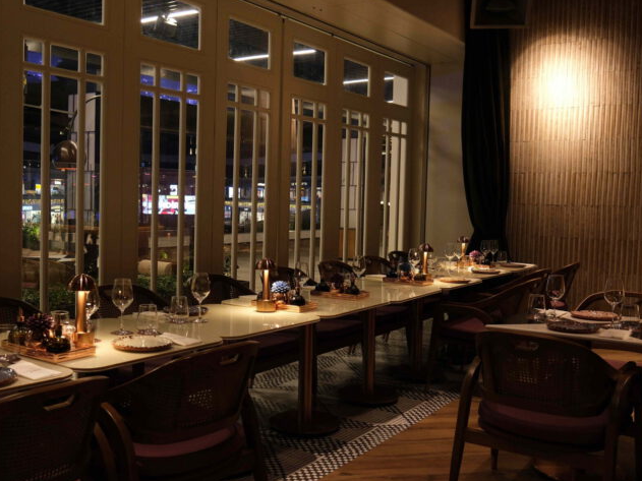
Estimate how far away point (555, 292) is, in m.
3.81
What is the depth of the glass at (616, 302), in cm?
361.5
